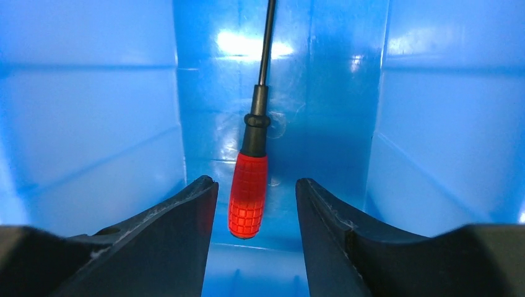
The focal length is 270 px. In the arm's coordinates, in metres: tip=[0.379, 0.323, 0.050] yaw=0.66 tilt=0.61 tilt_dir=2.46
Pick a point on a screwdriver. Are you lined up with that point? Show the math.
Screwdriver: pixel (250, 172)
Spot straight below the gripper: (259, 170)
Offset right in the image ≈ -0.005 m
Offset up in the image ≈ -0.002 m
Image right, in the arm's axes = (cos(yaw), sin(yaw)) = (cos(0.66), sin(0.66)) = (0.790, 0.613)
Image up, in the arm's axes = (-sin(yaw), cos(yaw)) = (-0.613, 0.790)
Move = offset right × image right + offset up × image up = -0.005 × (0.790, 0.613) + (-0.002) × (-0.613, 0.790) = (-0.003, -0.005) m
Target = tip + move = (0.379, 0.323) + (-0.003, -0.005) = (0.376, 0.318) m
Length of the move = √((-0.003)² + (-0.005)²) = 0.006 m
Lined up (within 0.02 m)? 0.006 < 0.02, so yes
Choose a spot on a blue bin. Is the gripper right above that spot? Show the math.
Blue bin: pixel (128, 73)
Spot straight below the gripper: (259, 170)
Offset right in the image ≈ -0.057 m
Offset up in the image ≈ 0.057 m
Image right, in the arm's axes = (cos(yaw), sin(yaw)) = (cos(0.66), sin(0.66)) = (0.790, 0.613)
Image up, in the arm's axes = (-sin(yaw), cos(yaw)) = (-0.613, 0.790)
Move = offset right × image right + offset up × image up = -0.057 × (0.790, 0.613) + 0.057 × (-0.613, 0.790) = (-0.080, 0.010) m
Target = tip + move = (0.379, 0.323) + (-0.080, 0.010) = (0.299, 0.333) m
Length of the move = √((-0.080)² + 0.010²) = 0.081 m
Lined up (within 0.02 m)? 0.081 ≥ 0.02, so no
